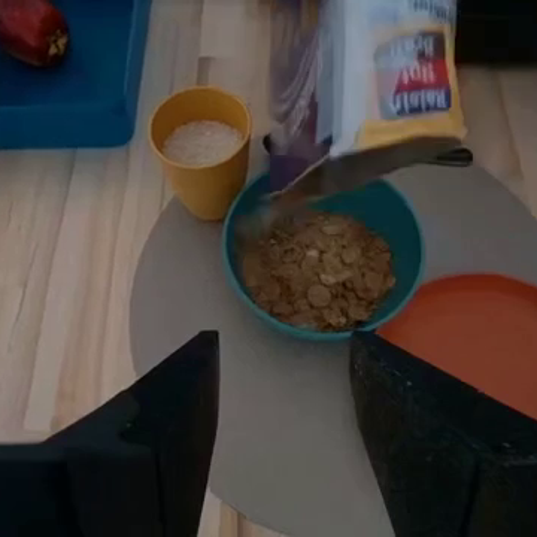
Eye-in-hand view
If you faced the camera, which of your ears, right or left, would be nearer to the teal bowl at (373, 203)?
Options: left | right
left
If the gripper must move away from the cup, should it shift right or left in this view?
Options: left | right
right
